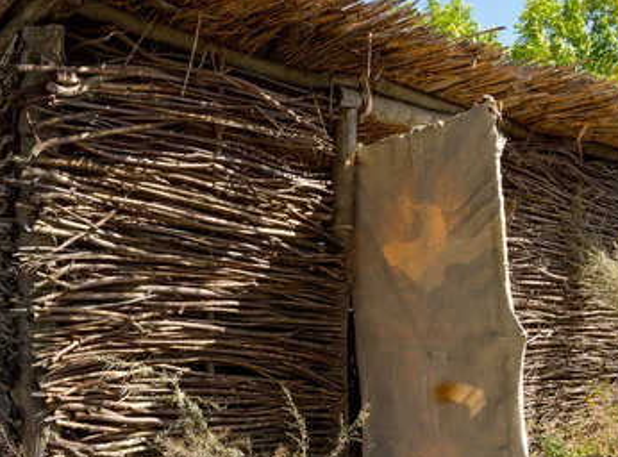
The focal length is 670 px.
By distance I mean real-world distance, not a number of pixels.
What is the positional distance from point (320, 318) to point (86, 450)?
1.54 m

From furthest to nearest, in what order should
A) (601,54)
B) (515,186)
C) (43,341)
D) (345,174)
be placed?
1. (601,54)
2. (515,186)
3. (345,174)
4. (43,341)

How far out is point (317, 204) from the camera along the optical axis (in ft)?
13.0

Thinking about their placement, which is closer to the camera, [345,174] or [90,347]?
[90,347]

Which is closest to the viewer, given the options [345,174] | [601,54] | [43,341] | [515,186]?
[43,341]

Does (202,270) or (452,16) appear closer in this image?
(202,270)

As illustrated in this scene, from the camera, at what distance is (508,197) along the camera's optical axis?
5.19 m

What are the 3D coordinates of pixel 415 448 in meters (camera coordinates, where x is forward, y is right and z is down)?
(3.39, 0.54, 1.13)

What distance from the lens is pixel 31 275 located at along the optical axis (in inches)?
113

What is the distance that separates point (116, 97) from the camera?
3.23 metres

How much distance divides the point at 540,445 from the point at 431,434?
2184 mm

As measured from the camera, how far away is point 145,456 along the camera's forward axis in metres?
3.08

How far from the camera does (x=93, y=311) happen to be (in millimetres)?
2995

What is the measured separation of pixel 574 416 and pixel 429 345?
2741mm

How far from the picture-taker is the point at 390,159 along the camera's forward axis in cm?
380

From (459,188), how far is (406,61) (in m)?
1.15

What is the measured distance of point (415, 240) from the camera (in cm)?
357

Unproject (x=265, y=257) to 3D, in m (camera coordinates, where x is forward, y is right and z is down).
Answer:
(3.67, -0.24, 0.16)

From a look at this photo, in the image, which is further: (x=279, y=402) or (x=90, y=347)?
(x=279, y=402)

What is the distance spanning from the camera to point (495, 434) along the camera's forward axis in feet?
9.93

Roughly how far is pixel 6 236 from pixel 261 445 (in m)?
1.69

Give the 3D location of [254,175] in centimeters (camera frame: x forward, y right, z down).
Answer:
(369, -30, -28)

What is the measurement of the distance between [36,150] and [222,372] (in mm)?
1456
